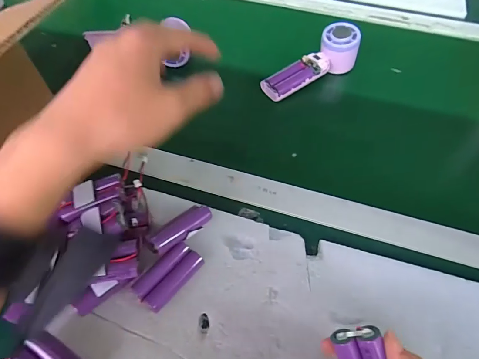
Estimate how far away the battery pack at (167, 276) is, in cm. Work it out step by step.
Edges: (191, 249), (142, 302)
Actual size ~ 7.1 cm
Size in the image = sqrt((191 - 142)**2 + (302 - 249)**2) = 72 px
Focal length ~ 340 px
Distance = focal length * actual size / size in the image = 340 * 7.1 / 72 = 33.5 cm
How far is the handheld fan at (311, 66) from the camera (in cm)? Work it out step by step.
Edges: (274, 101), (360, 30)
Actual size ~ 17.0 cm
Size in the image = sqrt((360 - 274)**2 + (101 - 30)**2) = 112 px
Distance = focal length * actual size / size in the image = 340 * 17.0 / 112 = 51.6 cm
